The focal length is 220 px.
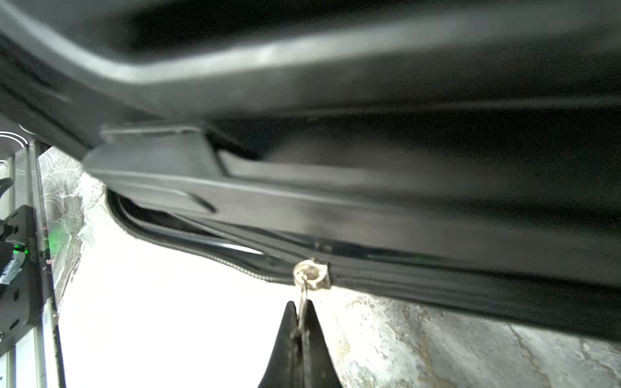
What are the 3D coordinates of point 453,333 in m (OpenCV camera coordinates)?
(0.099, 0.087, 0.143)

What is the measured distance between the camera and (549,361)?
126 millimetres

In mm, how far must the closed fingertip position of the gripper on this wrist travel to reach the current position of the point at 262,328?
100

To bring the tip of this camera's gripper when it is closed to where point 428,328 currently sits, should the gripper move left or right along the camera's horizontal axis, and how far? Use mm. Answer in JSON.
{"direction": "right", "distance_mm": 84}

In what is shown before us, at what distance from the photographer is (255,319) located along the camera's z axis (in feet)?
0.59

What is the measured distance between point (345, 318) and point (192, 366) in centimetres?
12.9

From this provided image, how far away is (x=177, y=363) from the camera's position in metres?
0.18

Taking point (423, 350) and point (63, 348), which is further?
point (63, 348)

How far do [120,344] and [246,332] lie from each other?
0.414ft

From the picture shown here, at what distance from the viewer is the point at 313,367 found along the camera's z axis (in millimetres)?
61

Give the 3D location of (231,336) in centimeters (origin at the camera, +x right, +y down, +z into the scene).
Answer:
(-5.9, 11.0, 17.8)

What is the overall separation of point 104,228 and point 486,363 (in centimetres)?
39.3

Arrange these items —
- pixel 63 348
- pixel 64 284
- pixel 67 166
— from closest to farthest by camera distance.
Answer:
pixel 63 348
pixel 64 284
pixel 67 166

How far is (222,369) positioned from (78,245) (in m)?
0.25

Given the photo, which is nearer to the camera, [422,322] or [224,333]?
[422,322]

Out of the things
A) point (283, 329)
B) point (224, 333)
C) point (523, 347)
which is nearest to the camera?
point (283, 329)

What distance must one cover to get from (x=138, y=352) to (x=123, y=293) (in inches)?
2.41

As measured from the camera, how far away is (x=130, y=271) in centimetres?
23.3

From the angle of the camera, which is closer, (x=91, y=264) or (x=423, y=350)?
(x=423, y=350)

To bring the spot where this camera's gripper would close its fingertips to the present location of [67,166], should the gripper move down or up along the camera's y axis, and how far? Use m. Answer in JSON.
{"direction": "up", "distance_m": 0.091}

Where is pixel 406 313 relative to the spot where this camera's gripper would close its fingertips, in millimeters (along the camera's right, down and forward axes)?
(73, 30, 60)

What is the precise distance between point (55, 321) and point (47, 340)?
16 mm

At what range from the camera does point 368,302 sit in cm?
16.5

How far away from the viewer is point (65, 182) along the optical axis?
34.1 centimetres

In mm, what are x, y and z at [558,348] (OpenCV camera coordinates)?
(150, 86, 128)

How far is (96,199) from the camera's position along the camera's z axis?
0.30m

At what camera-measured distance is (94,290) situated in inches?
9.20
